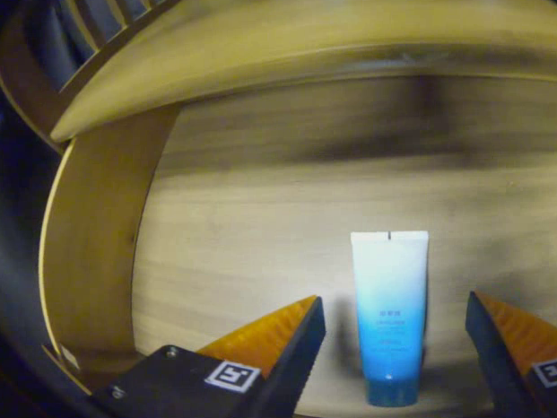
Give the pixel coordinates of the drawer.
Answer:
[113,242]

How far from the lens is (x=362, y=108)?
230mm

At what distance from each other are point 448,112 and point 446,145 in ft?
0.133

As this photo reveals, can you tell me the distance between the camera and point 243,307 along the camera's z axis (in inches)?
7.84

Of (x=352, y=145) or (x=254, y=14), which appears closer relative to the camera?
(x=254, y=14)

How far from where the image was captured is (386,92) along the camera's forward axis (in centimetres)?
22.9

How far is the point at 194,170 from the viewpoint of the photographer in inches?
10.68

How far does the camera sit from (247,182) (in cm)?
24.0

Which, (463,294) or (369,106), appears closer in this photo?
(463,294)

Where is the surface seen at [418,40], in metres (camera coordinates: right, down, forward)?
(0.047, -0.076, 0.087)

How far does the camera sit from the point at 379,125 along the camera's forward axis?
0.216 metres

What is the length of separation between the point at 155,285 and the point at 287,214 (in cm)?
14.2

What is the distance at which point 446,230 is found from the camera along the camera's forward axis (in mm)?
164

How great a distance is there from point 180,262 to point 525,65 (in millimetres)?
266

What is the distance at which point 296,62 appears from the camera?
10.3cm

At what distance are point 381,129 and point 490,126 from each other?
9.0cm

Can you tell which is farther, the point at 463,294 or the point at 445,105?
the point at 445,105

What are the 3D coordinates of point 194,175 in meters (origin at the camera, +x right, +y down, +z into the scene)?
(-0.082, -0.033, 0.269)
